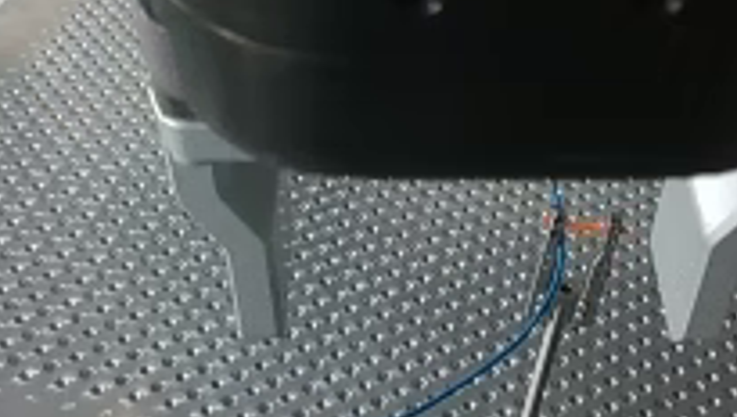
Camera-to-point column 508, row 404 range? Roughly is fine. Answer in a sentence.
Point column 508, row 404 sits about 61 centimeters away.

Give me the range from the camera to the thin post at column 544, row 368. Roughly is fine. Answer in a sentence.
The depth is 53 centimeters.

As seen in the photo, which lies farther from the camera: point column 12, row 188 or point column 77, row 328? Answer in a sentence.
Point column 12, row 188 lies farther out.

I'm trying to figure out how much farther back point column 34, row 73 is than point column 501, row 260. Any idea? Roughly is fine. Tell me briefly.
12 centimeters behind.

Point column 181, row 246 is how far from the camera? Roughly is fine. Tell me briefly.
69 centimeters from the camera.

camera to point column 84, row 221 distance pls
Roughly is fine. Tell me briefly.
Around 70 centimeters.

